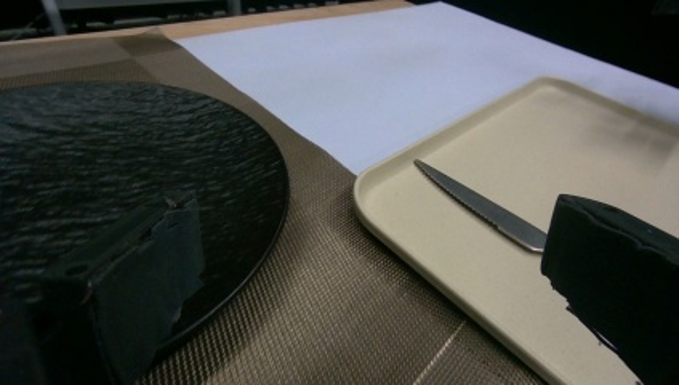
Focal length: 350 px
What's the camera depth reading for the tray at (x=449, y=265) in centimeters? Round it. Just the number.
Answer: 19
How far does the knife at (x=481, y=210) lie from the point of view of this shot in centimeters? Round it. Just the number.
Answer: 23
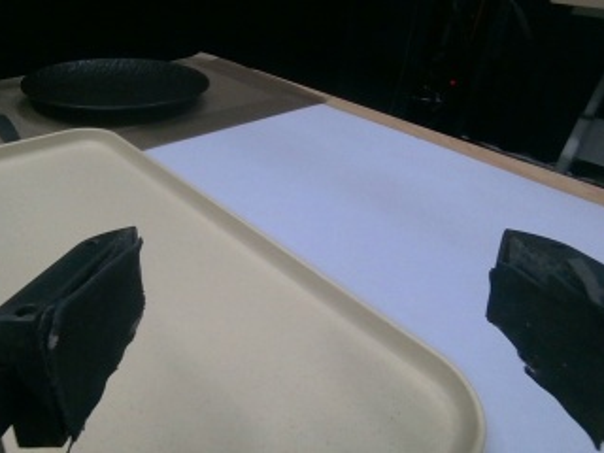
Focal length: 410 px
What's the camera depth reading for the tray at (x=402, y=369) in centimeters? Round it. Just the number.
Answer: 20
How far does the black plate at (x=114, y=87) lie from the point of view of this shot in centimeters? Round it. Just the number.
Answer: 49
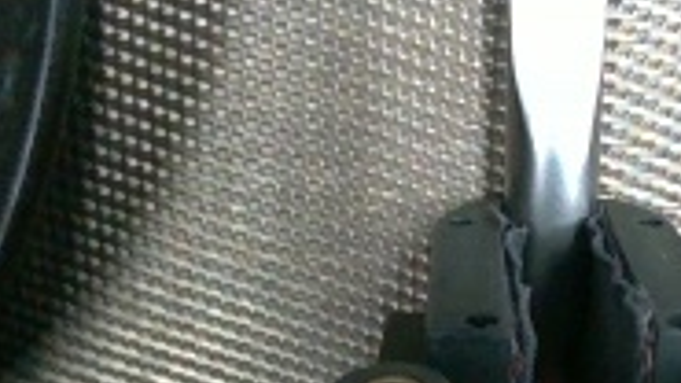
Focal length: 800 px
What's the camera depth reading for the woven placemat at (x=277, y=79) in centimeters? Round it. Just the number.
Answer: 11
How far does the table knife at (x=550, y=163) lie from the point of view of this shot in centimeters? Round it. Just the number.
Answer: 9
